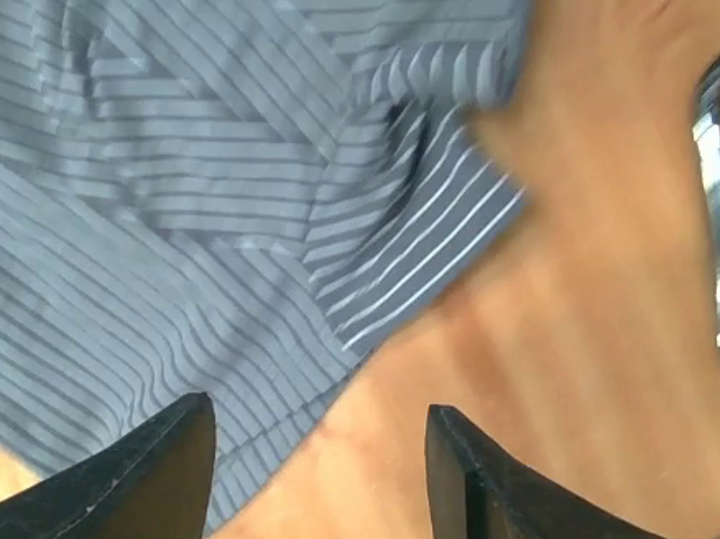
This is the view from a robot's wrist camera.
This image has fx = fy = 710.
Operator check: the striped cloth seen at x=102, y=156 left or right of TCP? Left.
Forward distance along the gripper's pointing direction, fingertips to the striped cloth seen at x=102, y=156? Approximately 118 millimeters.
